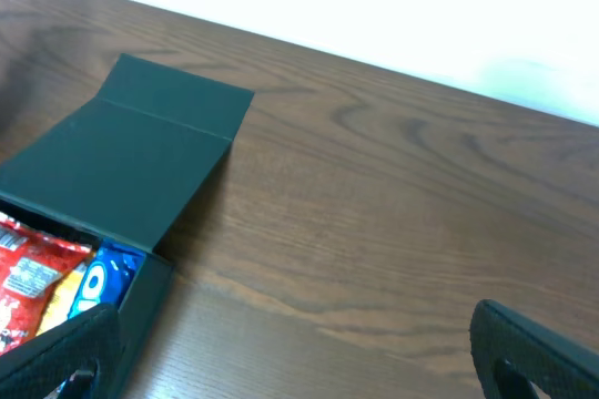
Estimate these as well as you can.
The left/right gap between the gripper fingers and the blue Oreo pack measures 162 millimetres left.
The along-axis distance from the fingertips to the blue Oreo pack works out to 207 millimetres.
